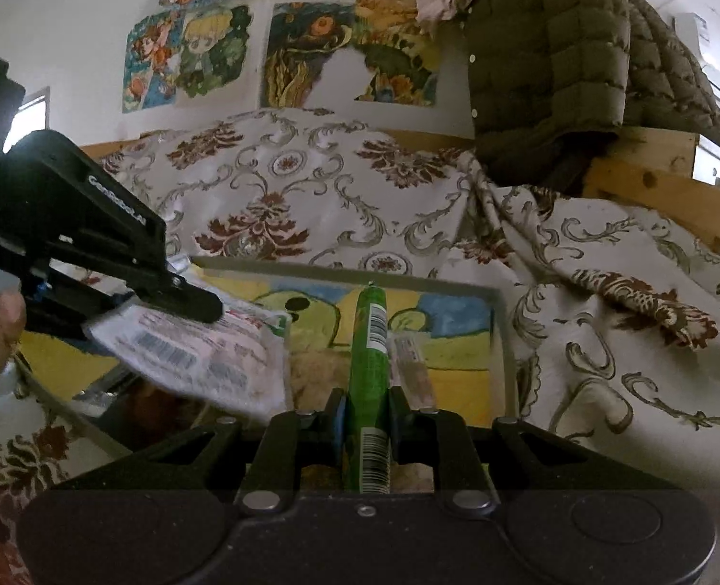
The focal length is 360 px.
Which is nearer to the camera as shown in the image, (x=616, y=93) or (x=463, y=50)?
(x=616, y=93)

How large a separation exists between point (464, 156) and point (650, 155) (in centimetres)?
44.6

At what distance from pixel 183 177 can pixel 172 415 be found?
19.66 inches

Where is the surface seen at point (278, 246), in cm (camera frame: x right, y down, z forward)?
(-11.3, -6.5, 48.8)

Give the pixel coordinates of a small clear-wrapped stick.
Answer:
[411,368]

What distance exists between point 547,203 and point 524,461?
465mm

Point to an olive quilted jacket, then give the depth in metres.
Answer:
[545, 67], 0.507 metres

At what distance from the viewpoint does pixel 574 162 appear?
0.516m

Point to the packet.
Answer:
(196,359)

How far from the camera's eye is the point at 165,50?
34.66 inches

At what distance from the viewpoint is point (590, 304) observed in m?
0.254

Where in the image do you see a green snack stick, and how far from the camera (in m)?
[370,344], 0.147 m

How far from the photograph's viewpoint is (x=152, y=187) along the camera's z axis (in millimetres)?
529

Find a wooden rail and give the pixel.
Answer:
[660,182]

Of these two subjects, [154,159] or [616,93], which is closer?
[616,93]

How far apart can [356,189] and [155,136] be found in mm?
735

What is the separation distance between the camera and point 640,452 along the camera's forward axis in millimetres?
127

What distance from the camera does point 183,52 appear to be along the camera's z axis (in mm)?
890

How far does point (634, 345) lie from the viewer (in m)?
0.202

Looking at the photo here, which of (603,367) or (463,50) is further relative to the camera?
(463,50)

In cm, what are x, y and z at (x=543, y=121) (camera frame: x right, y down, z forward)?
(34.1, -32.7, 55.4)

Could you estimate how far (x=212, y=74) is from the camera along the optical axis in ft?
3.040
